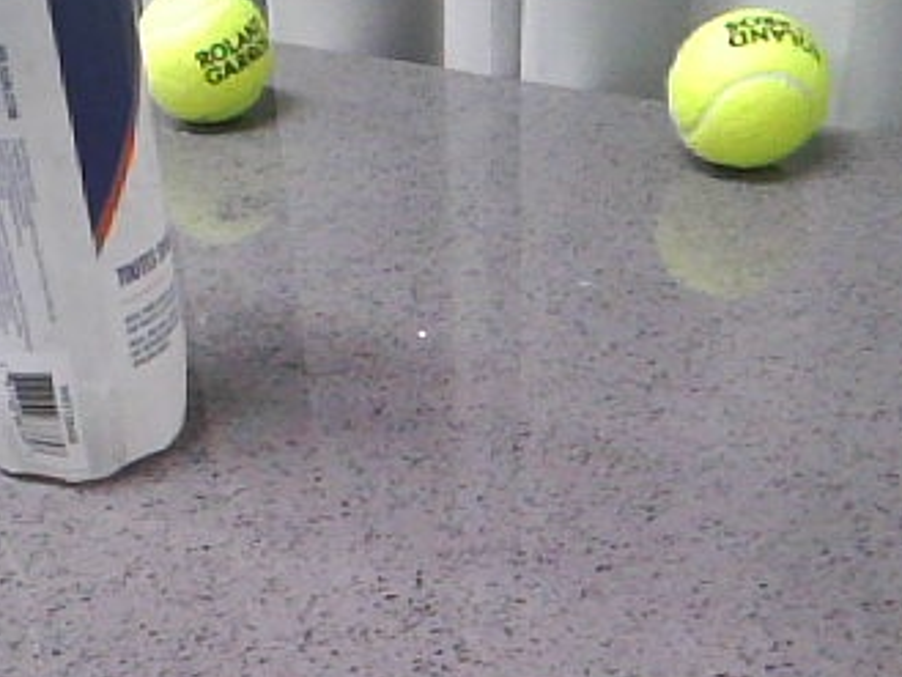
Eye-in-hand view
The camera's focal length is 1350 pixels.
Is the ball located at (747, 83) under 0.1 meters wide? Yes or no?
yes

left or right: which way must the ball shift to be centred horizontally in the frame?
left

